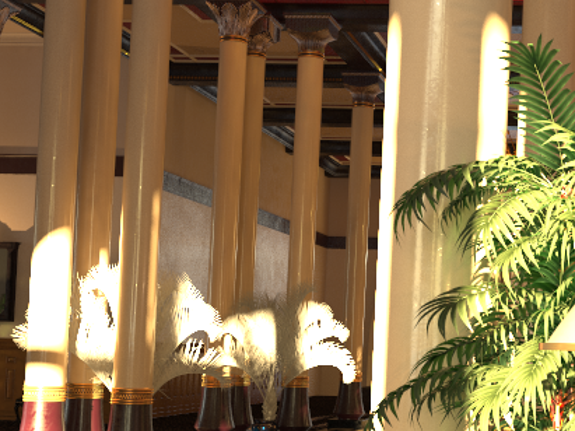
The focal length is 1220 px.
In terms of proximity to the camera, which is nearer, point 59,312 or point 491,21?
point 491,21

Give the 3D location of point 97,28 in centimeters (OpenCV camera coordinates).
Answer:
(-182, -182, 1285)

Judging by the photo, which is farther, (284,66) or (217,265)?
(284,66)

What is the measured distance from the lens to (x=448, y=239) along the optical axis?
3287 mm

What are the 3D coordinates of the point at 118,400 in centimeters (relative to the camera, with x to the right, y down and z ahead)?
(-146, 169, 1148)

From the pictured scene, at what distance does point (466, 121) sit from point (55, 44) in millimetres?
9155

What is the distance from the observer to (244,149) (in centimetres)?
1739

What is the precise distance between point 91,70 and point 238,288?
5.15 meters

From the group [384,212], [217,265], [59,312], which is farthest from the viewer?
[217,265]

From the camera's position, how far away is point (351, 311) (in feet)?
66.3

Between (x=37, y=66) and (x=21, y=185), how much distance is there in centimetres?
196

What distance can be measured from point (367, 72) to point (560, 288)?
59.2 feet

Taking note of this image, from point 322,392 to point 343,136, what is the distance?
8133mm

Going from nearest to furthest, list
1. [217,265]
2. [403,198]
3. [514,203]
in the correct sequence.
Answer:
[514,203], [403,198], [217,265]

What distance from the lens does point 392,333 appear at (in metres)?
3.32

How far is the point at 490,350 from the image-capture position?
10.9 ft

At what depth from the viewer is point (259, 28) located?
17.4 meters

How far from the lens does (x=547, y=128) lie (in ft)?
9.69

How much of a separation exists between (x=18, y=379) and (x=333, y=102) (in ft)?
26.8

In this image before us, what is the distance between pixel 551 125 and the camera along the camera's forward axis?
2.96 metres

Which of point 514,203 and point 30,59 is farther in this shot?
point 30,59

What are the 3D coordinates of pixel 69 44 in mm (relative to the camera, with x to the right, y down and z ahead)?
(-1948, -1552, 12042)

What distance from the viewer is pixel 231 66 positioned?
16686 millimetres
